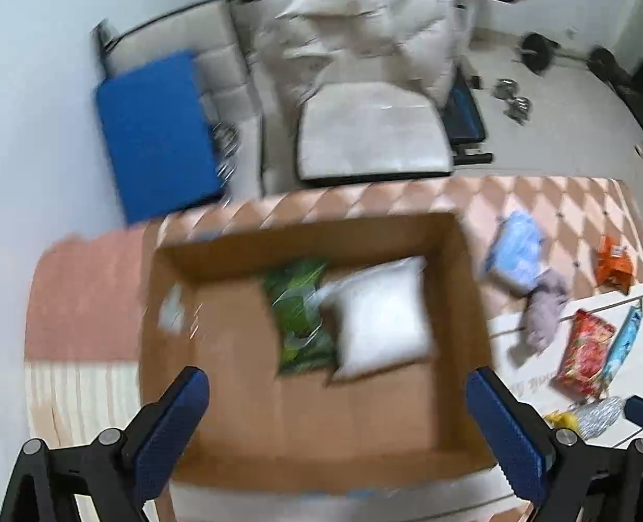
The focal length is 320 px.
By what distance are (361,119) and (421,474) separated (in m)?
0.903

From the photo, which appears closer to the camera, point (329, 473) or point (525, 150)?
point (329, 473)

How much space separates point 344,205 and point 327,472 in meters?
0.337

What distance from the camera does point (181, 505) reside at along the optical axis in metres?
0.318

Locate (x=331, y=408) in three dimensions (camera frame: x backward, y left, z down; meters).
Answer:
(-0.347, -0.010, 0.173)

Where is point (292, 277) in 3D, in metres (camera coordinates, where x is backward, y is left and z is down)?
(-0.365, 0.033, 0.019)

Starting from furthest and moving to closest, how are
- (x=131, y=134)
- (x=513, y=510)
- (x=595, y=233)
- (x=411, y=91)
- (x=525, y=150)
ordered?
(x=525, y=150)
(x=411, y=91)
(x=131, y=134)
(x=595, y=233)
(x=513, y=510)

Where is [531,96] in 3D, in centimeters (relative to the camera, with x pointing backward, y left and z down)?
(-144.2, -125.5, -102.9)

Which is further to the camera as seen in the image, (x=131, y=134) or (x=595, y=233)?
(x=131, y=134)

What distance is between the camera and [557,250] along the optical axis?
0.388m

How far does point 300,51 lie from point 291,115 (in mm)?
257

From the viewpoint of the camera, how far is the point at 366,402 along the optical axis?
34.5 centimetres

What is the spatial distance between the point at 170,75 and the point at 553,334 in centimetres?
98.5

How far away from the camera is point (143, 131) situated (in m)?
0.722

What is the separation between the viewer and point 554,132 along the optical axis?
1336 millimetres

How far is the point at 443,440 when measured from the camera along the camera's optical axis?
315 millimetres

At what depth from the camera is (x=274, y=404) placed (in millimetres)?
355

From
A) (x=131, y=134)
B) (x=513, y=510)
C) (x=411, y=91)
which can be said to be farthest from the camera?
(x=411, y=91)

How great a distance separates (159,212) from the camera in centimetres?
79.8

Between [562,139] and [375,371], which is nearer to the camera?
[375,371]

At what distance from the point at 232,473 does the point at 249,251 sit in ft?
0.813

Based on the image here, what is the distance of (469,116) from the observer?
1248 mm

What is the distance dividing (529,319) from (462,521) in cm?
28.1
